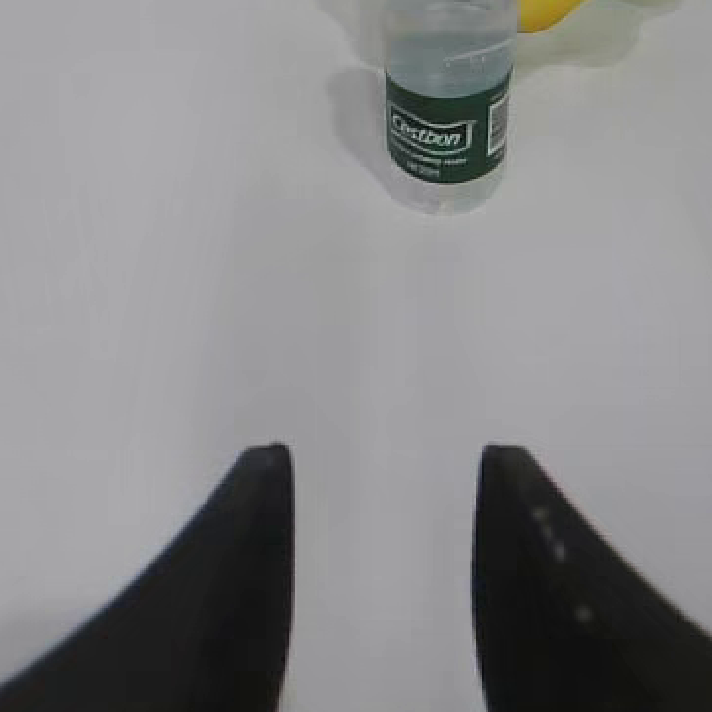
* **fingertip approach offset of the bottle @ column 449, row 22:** 30.7 cm.
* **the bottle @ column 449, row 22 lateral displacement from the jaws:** Right: 3.3 cm.
